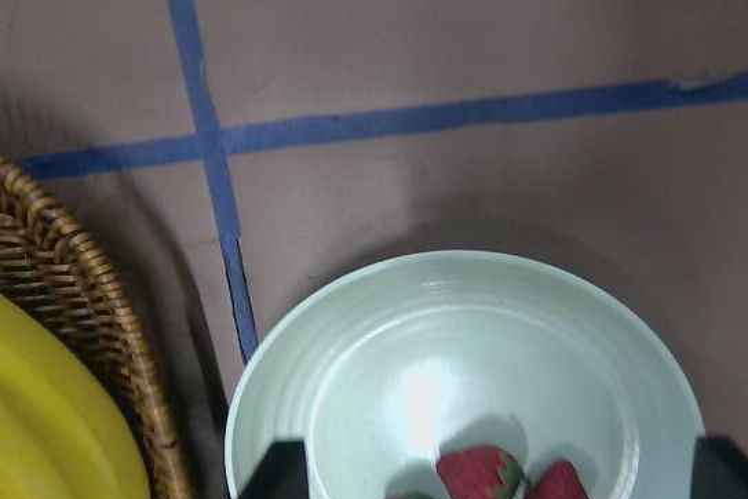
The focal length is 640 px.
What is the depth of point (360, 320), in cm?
25.2
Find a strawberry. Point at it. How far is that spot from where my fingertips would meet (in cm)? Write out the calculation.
Where the fingertips would meet: pixel (498, 461), depth ≈ 15.9 cm
Strawberry: pixel (482, 476), depth ≈ 26.7 cm
Forward = object depth - fingertip depth = 26.7 - 15.9 = 10.8 cm
Right of the fingertips ≈ 0.1 cm
Down from the fingertips ≈ 3.3 cm
Distance = sqrt(forward^2 + right^2 + down^2) = sqrt(10.8^2 + 0.1^2 + 3.3^2) = 11.3 cm
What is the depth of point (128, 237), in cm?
26.5
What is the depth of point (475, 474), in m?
0.267
